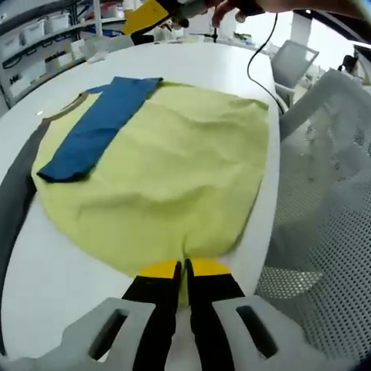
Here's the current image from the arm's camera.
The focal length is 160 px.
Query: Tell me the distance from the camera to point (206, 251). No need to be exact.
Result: By my estimate, point (206, 251) is 13 centimeters from the camera.
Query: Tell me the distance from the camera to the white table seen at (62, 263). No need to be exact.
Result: By my estimate, the white table seen at (62, 263) is 11 centimeters from the camera.
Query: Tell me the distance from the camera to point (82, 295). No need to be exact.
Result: By my estimate, point (82, 295) is 9 centimeters from the camera.
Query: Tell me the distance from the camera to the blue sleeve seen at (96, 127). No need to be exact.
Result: By my estimate, the blue sleeve seen at (96, 127) is 22 centimeters from the camera.
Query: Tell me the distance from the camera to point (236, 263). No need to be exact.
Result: By my estimate, point (236, 263) is 12 centimeters from the camera.
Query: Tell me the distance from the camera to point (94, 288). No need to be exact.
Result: By my estimate, point (94, 288) is 10 centimeters from the camera.
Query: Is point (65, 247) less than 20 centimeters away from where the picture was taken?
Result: Yes.
